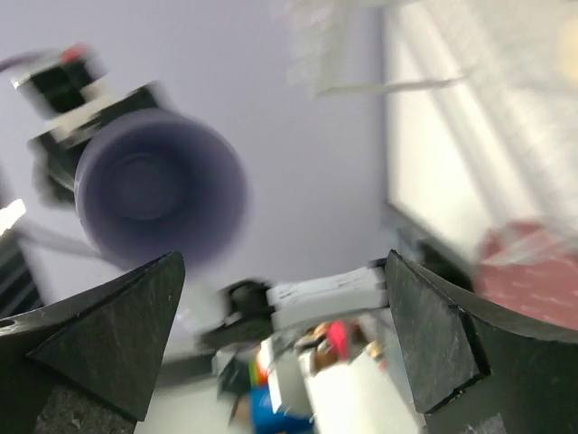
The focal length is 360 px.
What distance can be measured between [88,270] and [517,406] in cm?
95.7

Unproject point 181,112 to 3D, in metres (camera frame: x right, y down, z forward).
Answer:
(-0.244, -0.218, 0.751)

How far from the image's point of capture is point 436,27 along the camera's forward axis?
0.579 meters

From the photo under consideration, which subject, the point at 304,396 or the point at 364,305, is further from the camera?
the point at 304,396

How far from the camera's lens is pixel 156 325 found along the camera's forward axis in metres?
0.121

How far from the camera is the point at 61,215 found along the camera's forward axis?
30.98 inches

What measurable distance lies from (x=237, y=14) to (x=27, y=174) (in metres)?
0.551

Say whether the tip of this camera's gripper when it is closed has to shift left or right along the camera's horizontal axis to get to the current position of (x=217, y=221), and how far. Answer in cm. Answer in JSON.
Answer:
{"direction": "left", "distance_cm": 4.1}

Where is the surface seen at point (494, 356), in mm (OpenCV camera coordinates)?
(38, 27, 67)

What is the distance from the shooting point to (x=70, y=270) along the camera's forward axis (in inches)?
33.03

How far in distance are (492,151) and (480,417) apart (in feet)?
1.679

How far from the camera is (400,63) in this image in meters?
0.724

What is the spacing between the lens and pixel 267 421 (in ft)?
8.455

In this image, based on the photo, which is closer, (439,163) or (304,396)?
(439,163)

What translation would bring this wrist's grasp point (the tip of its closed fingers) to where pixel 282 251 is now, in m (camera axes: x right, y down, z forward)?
(-0.030, 0.076, 0.774)

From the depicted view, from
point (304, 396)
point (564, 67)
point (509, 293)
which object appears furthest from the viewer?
point (304, 396)

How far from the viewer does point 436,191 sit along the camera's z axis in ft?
2.214

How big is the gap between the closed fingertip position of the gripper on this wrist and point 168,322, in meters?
0.051

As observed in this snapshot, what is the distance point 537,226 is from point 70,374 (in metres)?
0.502

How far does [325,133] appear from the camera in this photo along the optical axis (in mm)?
826

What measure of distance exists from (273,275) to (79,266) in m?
0.471

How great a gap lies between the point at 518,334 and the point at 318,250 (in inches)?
34.72

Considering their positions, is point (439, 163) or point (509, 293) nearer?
point (509, 293)

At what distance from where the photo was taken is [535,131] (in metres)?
0.425

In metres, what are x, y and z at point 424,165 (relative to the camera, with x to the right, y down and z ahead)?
(0.255, -0.099, 0.705)

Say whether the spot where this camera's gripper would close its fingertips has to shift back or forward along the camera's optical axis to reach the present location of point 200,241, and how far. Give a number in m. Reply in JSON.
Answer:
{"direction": "forward", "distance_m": 0.059}

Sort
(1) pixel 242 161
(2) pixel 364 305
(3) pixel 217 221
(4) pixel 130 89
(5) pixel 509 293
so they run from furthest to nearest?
1. (1) pixel 242 161
2. (4) pixel 130 89
3. (2) pixel 364 305
4. (5) pixel 509 293
5. (3) pixel 217 221
